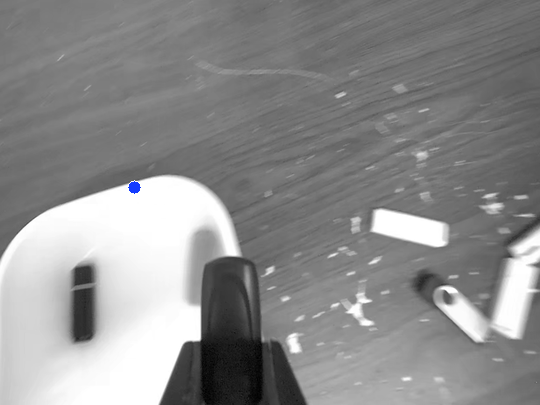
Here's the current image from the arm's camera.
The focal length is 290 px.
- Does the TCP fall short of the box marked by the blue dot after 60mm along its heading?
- yes
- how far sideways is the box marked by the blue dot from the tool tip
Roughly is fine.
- left 74mm
